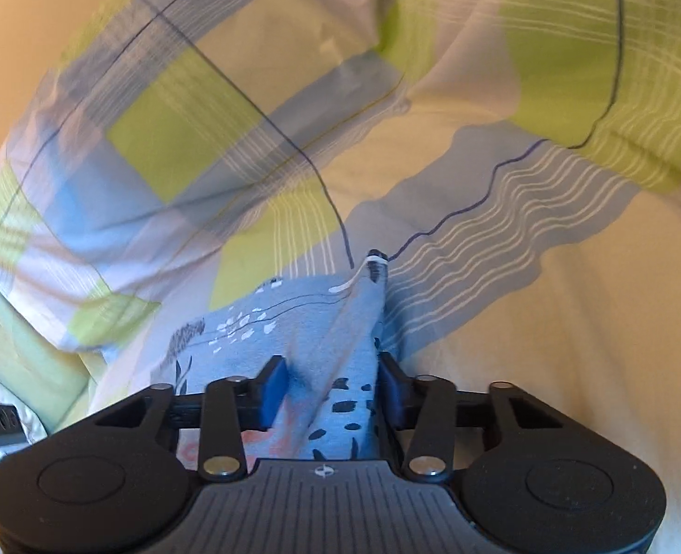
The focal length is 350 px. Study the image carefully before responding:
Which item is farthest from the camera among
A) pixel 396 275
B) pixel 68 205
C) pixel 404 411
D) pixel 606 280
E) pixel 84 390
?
pixel 84 390

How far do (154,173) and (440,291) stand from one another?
413mm

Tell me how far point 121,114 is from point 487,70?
0.44m

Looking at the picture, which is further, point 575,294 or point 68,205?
point 68,205

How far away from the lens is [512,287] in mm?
142

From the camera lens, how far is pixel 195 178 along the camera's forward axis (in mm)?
424

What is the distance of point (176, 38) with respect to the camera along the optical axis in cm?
33.4

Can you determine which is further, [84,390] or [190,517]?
[84,390]

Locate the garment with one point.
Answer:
[282, 324]

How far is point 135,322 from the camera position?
1.660ft

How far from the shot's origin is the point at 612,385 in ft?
0.29

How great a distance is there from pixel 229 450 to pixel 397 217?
20.4 centimetres

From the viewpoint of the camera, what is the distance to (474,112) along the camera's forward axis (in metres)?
0.25

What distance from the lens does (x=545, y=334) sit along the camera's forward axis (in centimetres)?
11.8

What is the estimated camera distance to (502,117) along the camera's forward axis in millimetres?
217

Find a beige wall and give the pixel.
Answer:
[4,64]

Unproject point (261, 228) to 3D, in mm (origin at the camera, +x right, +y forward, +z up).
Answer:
(-94, 402, 58)

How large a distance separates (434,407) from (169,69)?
47.6cm

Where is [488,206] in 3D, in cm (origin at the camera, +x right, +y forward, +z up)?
(8.4, 18.1, 4.0)
